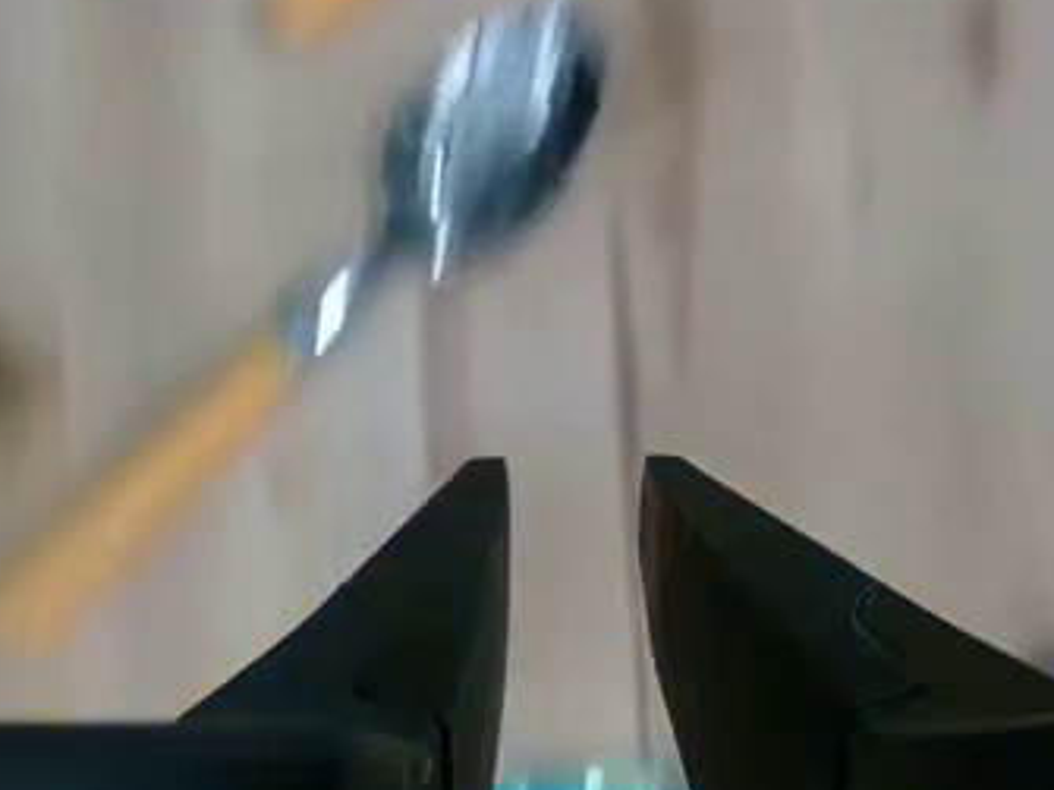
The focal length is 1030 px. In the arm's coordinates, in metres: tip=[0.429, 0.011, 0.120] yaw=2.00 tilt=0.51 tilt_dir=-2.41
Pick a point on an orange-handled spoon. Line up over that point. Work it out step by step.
Orange-handled spoon: at (347, 294)
Where the gripper would land: (634, 486)
Gap right in the image ≈ -0.064 m
Gap up in the image ≈ 0.043 m
Image right, in the arm's axes = (cos(yaw), sin(yaw)) = (cos(2.00), sin(2.00)) = (-0.416, 0.909)
Image up, in the arm's axes = (-sin(yaw), cos(yaw)) = (-0.909, -0.416)
Move = gap right × image right + gap up × image up = -0.064 × (-0.416, 0.909) + 0.043 × (-0.909, -0.416) = (-0.012, -0.076) m
Goal = tip + move = (0.429, 0.011) + (-0.012, -0.076) = (0.417, -0.065) m
Distance to move = √((-0.012)² + (-0.076)²) = 0.077 m
Lined up before the move (within 0.02 m)? 0.077 ≥ 0.02, so no
